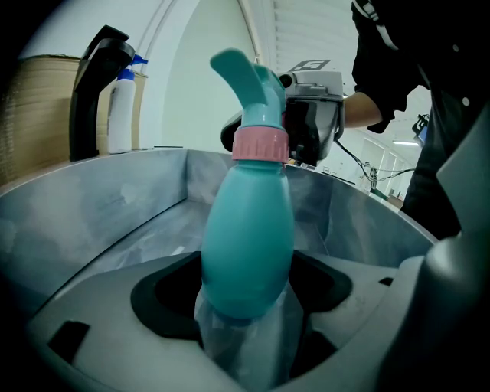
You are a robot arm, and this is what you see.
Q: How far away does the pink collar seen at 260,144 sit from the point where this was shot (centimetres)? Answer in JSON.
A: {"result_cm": 5.8}
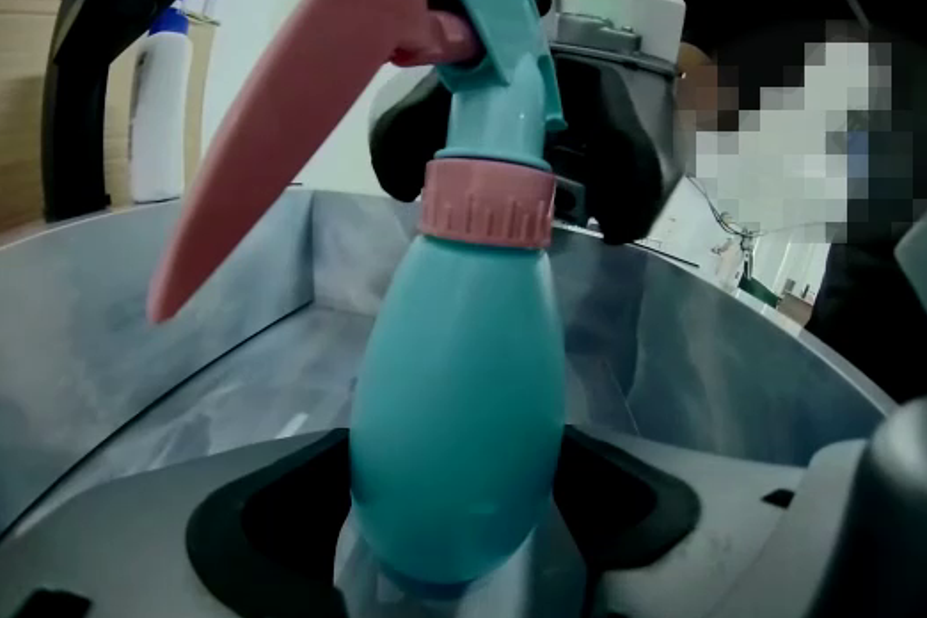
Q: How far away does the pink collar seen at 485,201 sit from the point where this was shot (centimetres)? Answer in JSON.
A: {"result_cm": 5.5}
